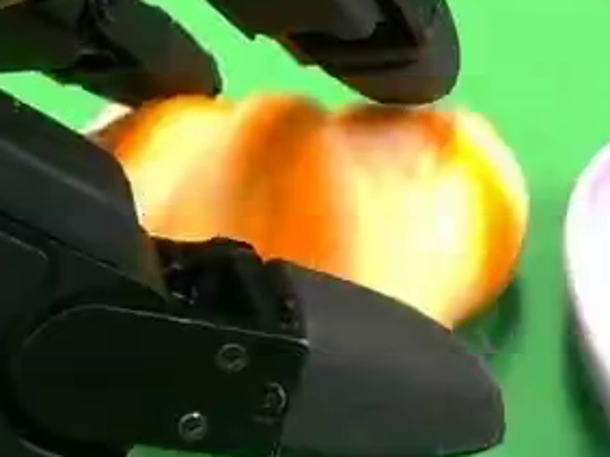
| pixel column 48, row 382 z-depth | 0.081 metres. |
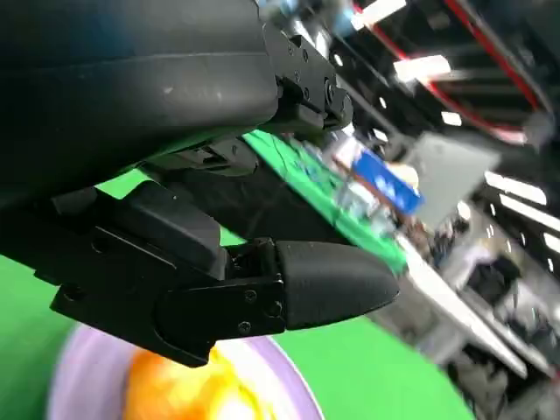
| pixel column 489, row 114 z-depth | 5.116 metres. |
